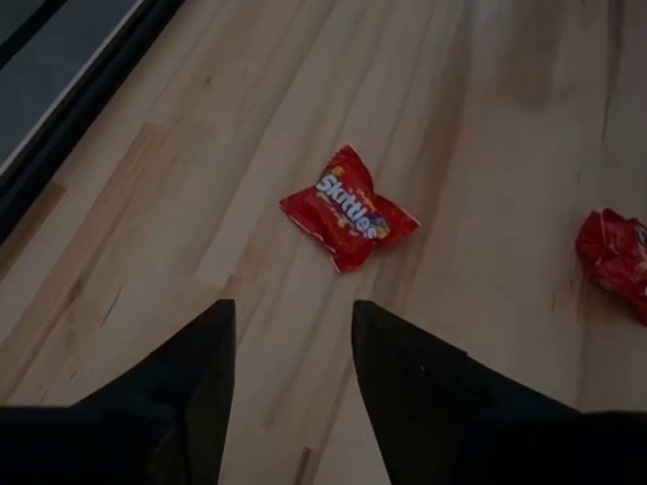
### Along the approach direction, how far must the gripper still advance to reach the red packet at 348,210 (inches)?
roughly 7.8 inches

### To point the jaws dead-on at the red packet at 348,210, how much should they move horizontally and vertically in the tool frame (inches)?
right by 2.0 inches, down by 1.0 inches

